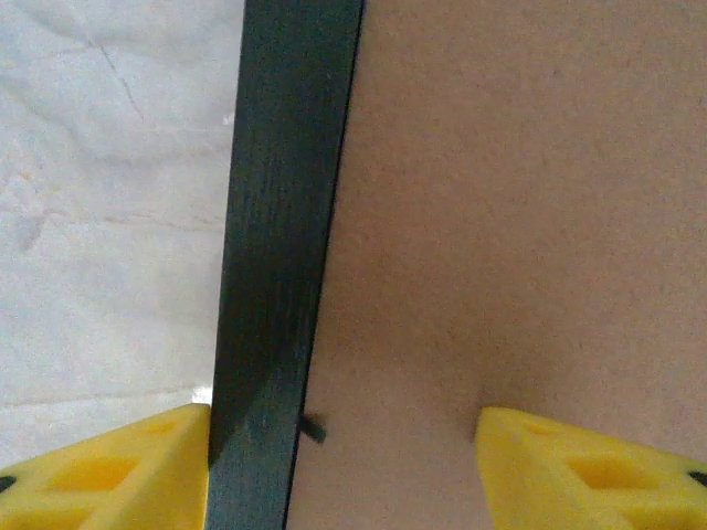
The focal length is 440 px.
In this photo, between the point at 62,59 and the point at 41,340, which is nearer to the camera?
the point at 62,59

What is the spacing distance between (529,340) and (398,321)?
0.030 meters

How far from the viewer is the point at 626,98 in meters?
0.084

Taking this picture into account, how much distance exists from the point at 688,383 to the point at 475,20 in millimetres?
94

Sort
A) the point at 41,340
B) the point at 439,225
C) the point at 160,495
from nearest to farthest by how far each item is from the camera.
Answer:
the point at 160,495 < the point at 439,225 < the point at 41,340

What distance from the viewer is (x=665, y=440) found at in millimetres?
103

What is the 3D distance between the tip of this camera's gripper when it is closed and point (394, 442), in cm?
1.2

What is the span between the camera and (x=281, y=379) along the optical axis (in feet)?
0.291

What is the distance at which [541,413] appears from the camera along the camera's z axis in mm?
99

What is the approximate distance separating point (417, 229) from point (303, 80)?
0.116 feet

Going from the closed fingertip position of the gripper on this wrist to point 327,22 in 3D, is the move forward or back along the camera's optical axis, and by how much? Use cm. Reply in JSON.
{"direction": "back", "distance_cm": 1.7}

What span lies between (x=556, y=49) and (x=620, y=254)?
1.73 inches

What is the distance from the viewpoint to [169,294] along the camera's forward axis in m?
0.109

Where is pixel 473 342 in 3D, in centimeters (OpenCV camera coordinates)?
(2.7, 1.6, 9.4)

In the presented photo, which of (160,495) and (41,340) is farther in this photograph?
(41,340)

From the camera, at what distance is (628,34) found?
0.082 meters

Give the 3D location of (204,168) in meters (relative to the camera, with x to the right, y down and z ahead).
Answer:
(-0.033, -0.023, 0.100)

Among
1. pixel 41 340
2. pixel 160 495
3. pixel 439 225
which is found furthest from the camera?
pixel 41 340

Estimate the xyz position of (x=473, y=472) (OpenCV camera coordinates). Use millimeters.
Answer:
(30, 48, 101)

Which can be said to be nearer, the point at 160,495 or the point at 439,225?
the point at 160,495

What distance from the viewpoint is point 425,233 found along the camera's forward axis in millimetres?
88

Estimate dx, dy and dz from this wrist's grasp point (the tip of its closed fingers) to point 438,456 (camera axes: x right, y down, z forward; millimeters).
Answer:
(20, 9, 7)

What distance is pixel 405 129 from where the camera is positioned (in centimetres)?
8.3

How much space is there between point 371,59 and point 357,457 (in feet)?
0.277

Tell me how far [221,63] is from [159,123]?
0.064 ft

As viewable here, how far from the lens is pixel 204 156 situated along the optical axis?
9.9 cm

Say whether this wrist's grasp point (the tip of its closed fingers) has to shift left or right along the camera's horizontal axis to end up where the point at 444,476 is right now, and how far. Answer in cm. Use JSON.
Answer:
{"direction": "right", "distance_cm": 2.2}
